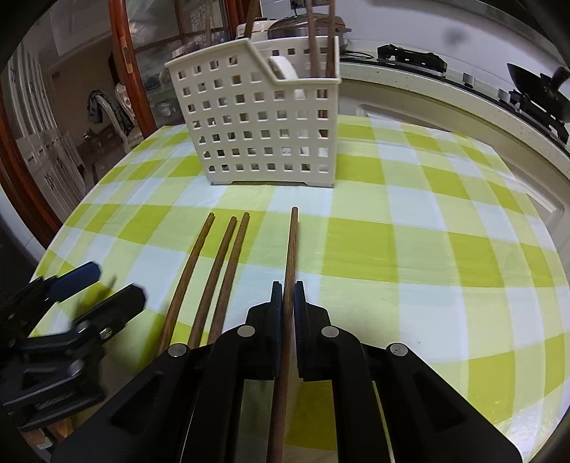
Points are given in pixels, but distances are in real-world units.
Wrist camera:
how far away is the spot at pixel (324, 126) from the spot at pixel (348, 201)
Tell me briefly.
They're about 73 millimeters apart.
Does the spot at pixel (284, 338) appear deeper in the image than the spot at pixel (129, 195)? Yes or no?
no
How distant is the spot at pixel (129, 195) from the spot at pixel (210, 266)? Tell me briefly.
Close to 213 millimeters.
